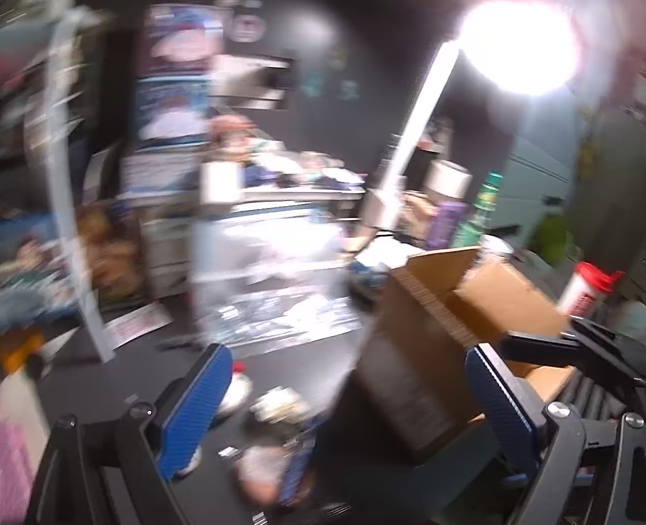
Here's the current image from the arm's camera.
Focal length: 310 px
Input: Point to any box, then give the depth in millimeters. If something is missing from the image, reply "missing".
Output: (427,347), 248 millimeters
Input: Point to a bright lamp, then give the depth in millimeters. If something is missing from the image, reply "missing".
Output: (517,46), 296 millimeters
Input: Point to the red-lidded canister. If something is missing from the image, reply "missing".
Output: (587,287)
